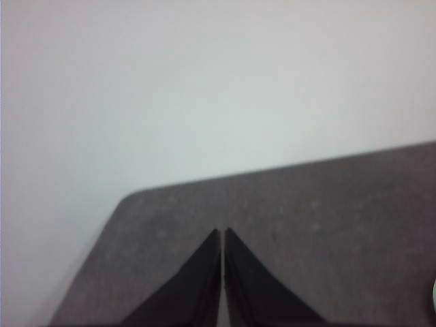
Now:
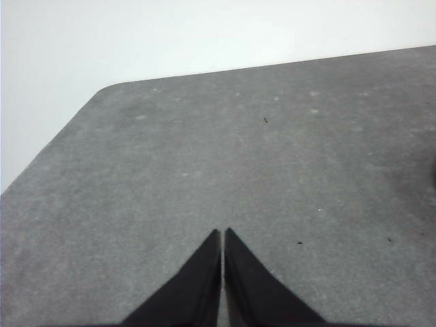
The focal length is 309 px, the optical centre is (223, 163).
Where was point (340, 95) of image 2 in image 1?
[337, 207]
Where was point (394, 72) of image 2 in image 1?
[384, 178]
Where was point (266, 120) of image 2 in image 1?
[273, 237]
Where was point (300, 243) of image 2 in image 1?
out of view
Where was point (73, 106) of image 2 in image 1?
[97, 214]
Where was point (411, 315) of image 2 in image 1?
out of view
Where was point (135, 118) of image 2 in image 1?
[157, 235]
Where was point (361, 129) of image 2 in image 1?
[358, 249]
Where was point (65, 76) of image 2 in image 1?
[91, 189]
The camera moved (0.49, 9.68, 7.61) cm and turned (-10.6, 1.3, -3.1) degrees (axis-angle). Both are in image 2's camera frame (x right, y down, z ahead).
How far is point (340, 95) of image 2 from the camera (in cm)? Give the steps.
In image 1: (337, 207)
Lens distortion: small
Corrected for the turn = (337, 207) rotated by (10.6, -1.3, 3.1) degrees = (327, 155)
Disparity in y = 155 − 95 = 60 px
Pixels from centre = 155 − 163 = -8 px
Depth = (focal length × move down − pixels from centre × move ahead) / disparity = (309 × 9.68 − (-8) × 7.61) / 60 = (2991.12 − (-60.88)) / 60 = 3052 / 60 = 50.9 cm
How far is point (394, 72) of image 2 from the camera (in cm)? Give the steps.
In image 1: (384, 178)
Lens distortion: small
Corrected for the turn = (384, 178) rotated by (10.6, -1.3, 3.1) degrees = (377, 129)
Disparity in y = 129 − 72 = 57 px
Pixels from centre = 129 − 163 = -34 px
Depth = (focal length × move down − pixels from centre × move ahead) / disparity = (309 × 9.68 − (-34) × 7.61) / 57 = (2991.12 − (-258.74)) / 57 = 3249.86 / 57 = 57.0 cm
